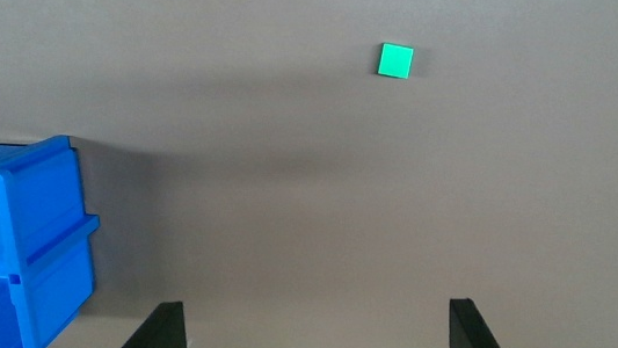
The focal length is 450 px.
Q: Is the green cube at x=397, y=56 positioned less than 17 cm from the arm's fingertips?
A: No.
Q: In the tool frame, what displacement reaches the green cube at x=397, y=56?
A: 7.2 cm to the right, then 12.0 cm up, then 37.2 cm forward.
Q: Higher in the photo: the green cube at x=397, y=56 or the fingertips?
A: The green cube at x=397, y=56.
